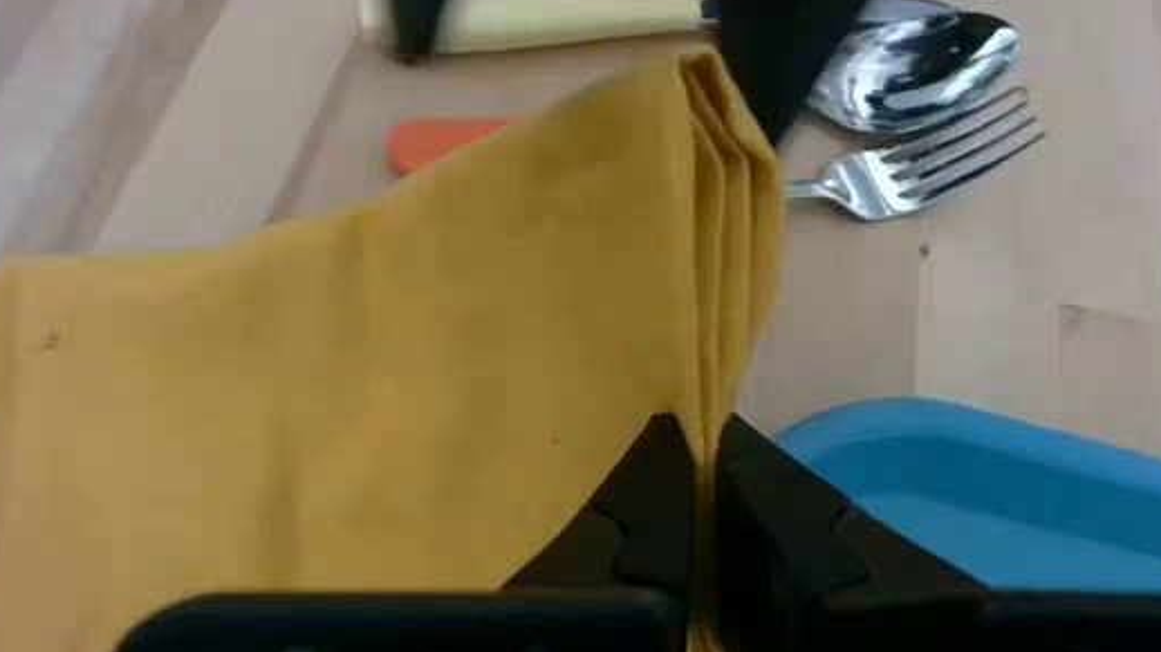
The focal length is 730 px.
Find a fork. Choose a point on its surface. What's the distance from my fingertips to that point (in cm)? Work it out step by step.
Where the fingertips would meet: at (687, 440), depth ≈ 10.9 cm
Fork: at (879, 182), depth ≈ 22.5 cm
Forward = object depth - fingertip depth = 22.5 - 10.9 = 11.6 cm
Right of the fingertips ≈ 7.1 cm
Down from the fingertips ≈ -6.0 cm
Straight-line distance = √(forward² + right² + down²) = √(11.6² + 7.1² + (-6.0)²) = 14.9 cm
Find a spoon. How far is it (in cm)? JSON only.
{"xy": [920, 66], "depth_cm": 22.7}
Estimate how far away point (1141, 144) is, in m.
0.253
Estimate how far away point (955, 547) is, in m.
0.189
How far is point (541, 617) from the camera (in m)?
0.034
